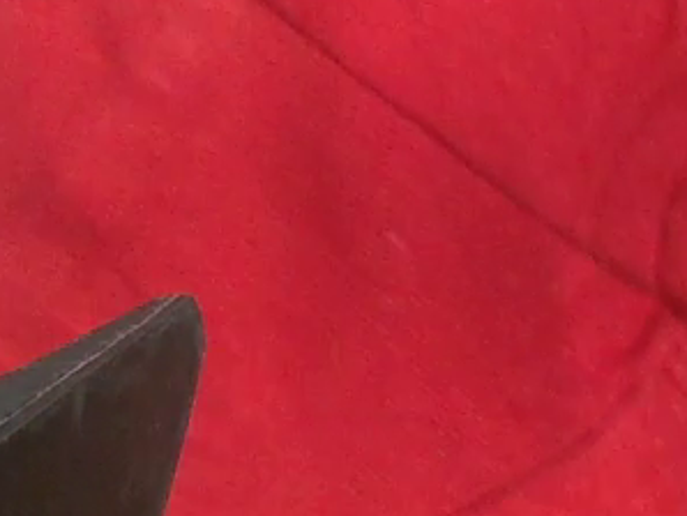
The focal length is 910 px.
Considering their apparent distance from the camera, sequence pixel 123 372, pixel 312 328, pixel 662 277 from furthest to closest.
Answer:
pixel 312 328, pixel 662 277, pixel 123 372

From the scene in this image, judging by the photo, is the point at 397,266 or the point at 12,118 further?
the point at 12,118

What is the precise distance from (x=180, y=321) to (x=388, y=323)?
0.422 ft

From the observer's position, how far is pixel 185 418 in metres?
0.15

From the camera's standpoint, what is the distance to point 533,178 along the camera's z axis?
0.26m

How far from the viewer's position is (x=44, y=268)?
0.29 meters

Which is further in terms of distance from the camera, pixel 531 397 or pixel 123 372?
pixel 531 397

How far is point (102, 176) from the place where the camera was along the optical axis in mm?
286

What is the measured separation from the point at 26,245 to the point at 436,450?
0.460 feet

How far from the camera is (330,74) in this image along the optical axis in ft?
0.89

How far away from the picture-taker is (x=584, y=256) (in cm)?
25.9

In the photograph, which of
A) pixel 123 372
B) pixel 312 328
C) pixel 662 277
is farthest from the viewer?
pixel 312 328

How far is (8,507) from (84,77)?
8.32 inches

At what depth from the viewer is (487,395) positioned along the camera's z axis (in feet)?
0.87

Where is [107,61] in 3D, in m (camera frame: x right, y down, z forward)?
(-0.071, -0.060, 0.285)

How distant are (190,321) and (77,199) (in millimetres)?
148

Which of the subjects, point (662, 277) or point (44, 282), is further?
point (44, 282)

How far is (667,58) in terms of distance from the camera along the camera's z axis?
25.2cm

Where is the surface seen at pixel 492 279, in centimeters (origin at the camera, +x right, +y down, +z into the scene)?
(4.4, 0.6, 26.5)

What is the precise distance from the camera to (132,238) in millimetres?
285

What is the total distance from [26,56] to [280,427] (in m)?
0.14

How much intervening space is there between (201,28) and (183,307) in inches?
5.90

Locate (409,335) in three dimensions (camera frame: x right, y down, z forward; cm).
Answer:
(2.0, 2.3, 26.9)
